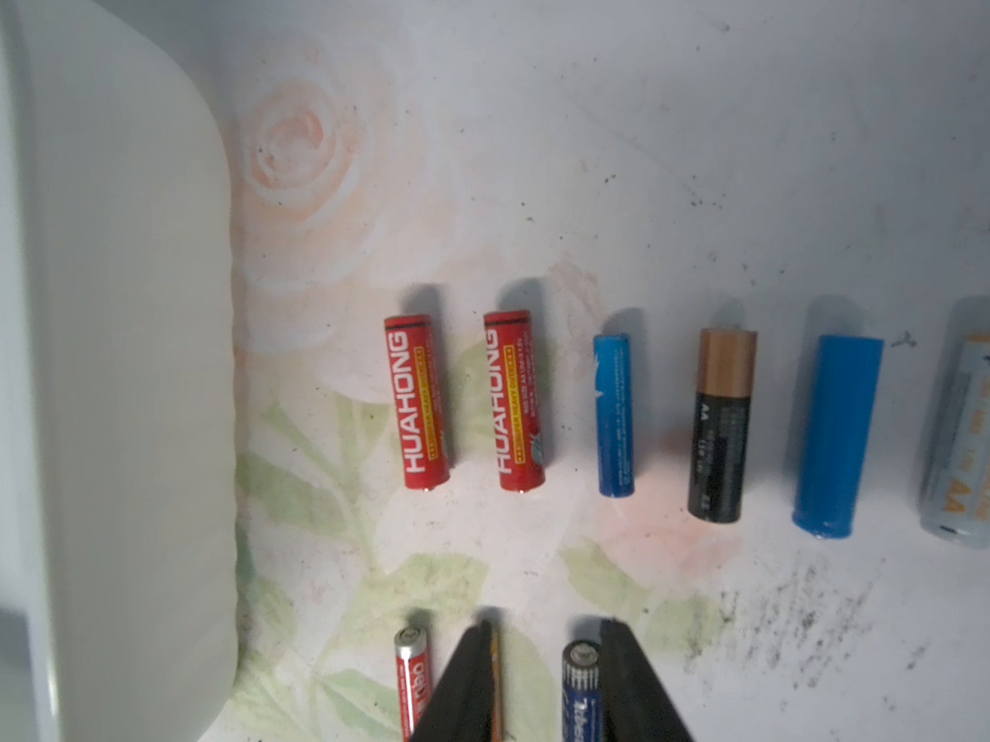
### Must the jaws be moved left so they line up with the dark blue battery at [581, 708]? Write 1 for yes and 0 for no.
0

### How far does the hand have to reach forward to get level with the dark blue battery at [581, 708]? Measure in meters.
Approx. 0.020 metres

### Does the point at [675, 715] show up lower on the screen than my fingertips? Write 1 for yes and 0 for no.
1

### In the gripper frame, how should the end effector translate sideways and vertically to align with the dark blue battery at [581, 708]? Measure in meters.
Right by 0.015 metres, then down by 0.057 metres

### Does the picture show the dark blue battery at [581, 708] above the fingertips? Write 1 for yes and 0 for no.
0

